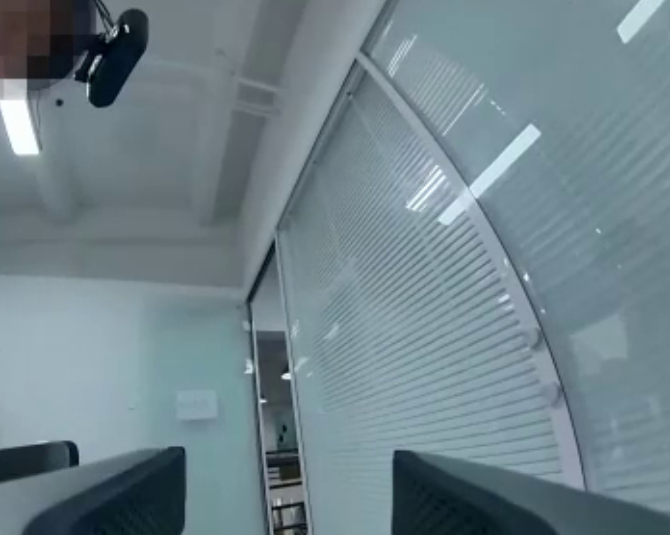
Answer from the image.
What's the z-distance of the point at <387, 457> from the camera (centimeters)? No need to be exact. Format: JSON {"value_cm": 70}
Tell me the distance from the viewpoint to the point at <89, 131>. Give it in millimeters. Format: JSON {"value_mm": 1746}
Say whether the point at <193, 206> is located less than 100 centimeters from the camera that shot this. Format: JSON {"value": false}
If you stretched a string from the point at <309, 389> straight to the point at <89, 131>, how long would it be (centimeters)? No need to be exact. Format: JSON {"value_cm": 251}
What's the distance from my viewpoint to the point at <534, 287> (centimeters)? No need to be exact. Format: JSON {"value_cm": 48}
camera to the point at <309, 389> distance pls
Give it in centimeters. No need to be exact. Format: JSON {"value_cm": 117}
